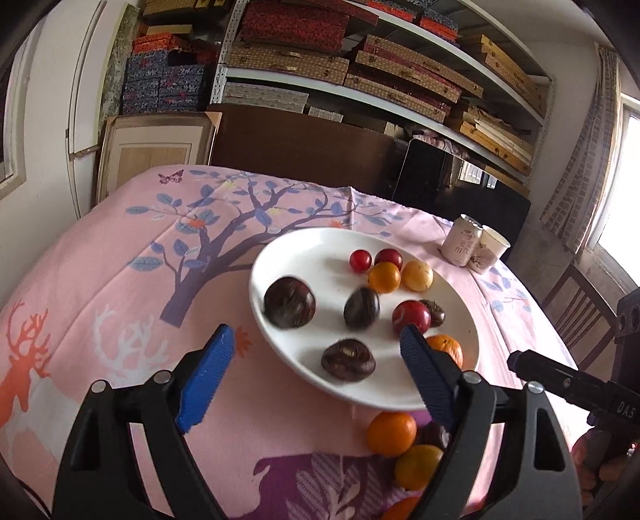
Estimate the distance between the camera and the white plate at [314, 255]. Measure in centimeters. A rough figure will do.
31 cm
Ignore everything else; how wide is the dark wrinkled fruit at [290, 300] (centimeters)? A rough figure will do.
4 cm
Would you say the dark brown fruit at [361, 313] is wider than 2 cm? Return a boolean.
True
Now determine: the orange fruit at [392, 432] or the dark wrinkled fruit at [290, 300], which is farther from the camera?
The dark wrinkled fruit
